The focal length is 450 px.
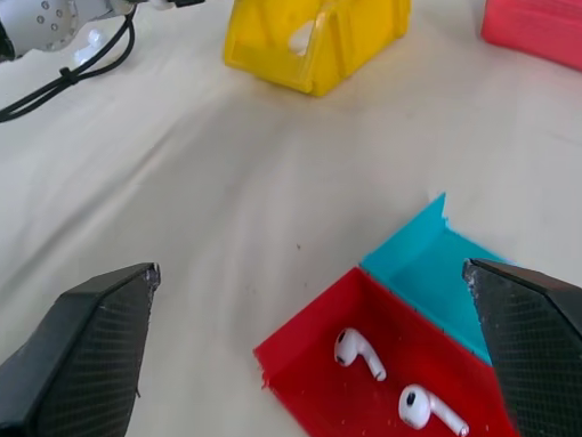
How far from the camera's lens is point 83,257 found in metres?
0.35

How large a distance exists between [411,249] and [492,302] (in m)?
0.17

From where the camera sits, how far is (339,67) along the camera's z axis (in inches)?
16.60

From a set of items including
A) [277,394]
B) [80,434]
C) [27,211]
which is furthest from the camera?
[27,211]

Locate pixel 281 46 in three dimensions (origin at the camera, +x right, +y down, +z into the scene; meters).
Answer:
(-0.011, -0.188, 0.502)

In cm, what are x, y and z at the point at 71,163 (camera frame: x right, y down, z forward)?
(-21.4, -5.3, 44.0)

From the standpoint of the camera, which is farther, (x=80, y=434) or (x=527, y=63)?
(x=527, y=63)

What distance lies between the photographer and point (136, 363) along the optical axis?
88mm

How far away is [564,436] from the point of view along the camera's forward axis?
2.60 inches

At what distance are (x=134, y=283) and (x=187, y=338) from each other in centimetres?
20.6

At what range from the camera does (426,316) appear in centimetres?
21.7

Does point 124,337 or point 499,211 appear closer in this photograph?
point 124,337

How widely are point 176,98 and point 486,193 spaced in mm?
330

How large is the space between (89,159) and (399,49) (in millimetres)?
329

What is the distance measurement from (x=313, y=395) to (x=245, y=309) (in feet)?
0.25

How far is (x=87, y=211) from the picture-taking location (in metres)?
0.38

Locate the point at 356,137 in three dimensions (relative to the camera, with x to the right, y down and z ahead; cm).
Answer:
(5.5, -6.8, 38.5)

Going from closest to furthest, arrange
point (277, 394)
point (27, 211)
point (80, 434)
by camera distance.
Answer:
1. point (80, 434)
2. point (277, 394)
3. point (27, 211)

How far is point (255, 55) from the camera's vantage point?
1.443 ft

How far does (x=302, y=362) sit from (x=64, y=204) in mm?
271

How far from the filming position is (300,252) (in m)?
0.31

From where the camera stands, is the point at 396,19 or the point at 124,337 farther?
the point at 396,19

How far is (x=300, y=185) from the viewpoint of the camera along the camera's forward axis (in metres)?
0.35
